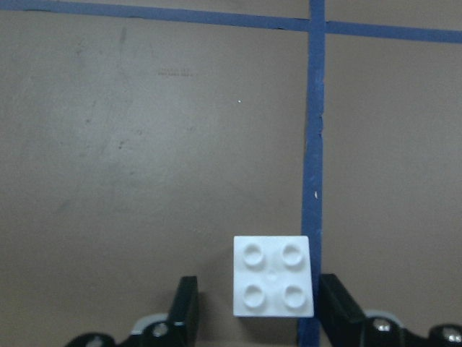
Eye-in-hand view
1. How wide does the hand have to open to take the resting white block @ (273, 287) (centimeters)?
3.1 cm
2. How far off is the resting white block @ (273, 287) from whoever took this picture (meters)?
0.135 m
